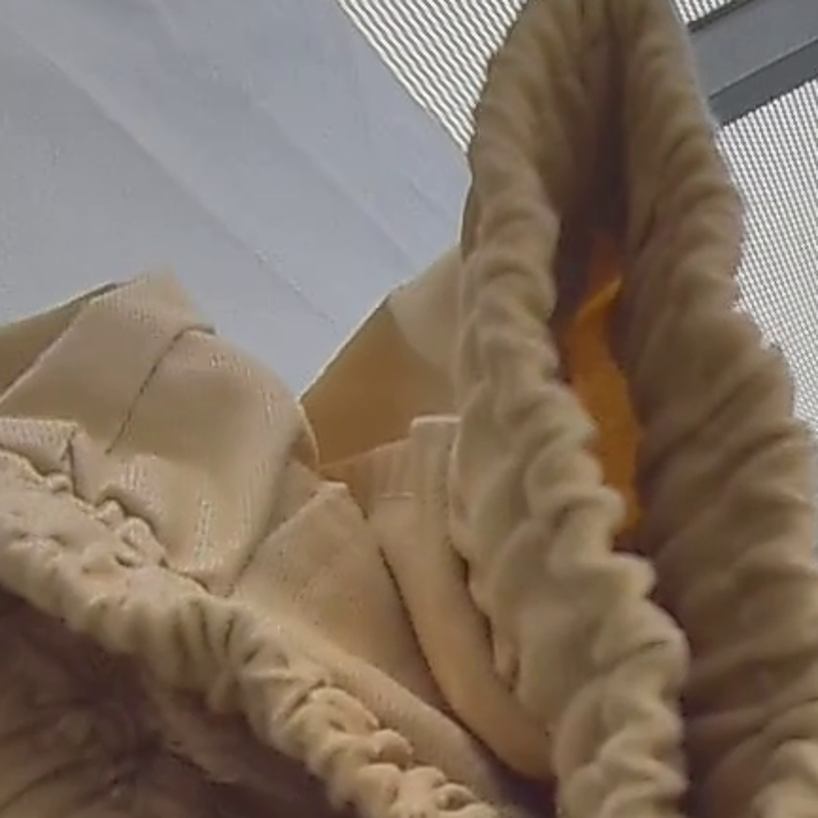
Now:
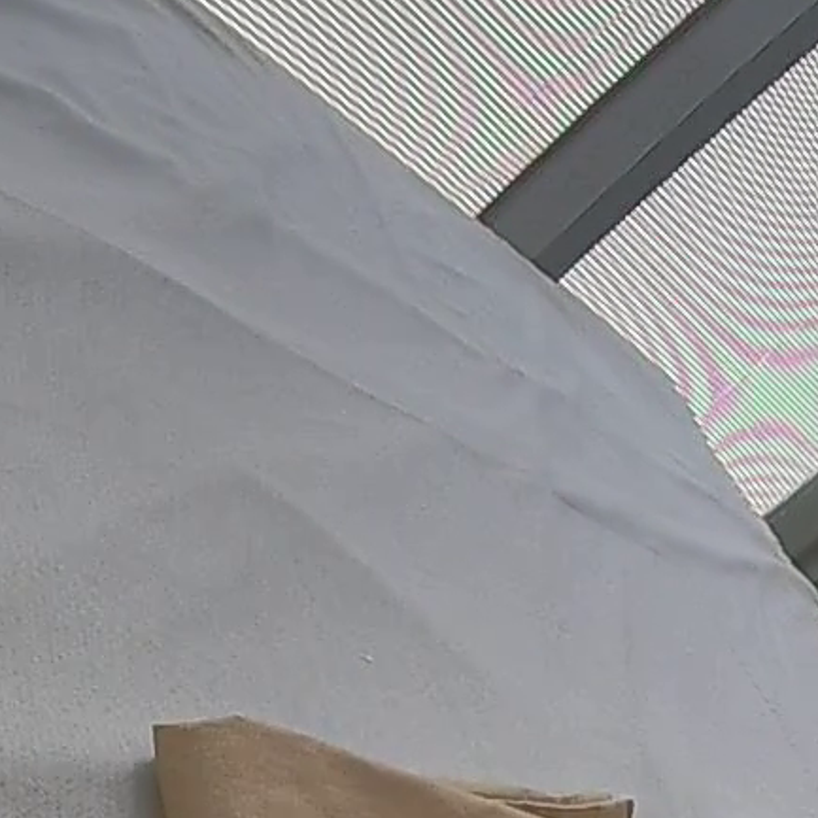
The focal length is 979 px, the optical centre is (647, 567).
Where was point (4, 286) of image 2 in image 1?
out of view
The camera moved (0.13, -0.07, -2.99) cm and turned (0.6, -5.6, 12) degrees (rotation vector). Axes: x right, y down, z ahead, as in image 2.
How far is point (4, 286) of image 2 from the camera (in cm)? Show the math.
Match in image 1: out of view, so can't triangulate
Depth ≈ 32.7 cm
